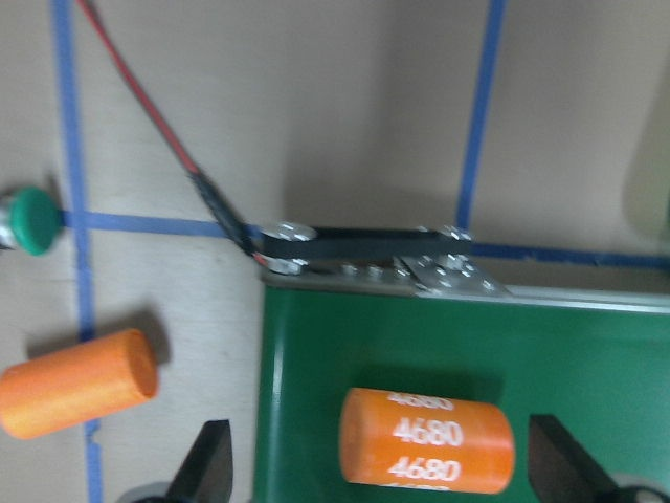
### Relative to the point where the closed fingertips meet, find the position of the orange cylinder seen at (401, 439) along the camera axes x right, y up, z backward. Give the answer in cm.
(1.9, -3.5, -8.1)

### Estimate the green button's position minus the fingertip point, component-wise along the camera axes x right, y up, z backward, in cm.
(-17.7, 7.3, -10.4)

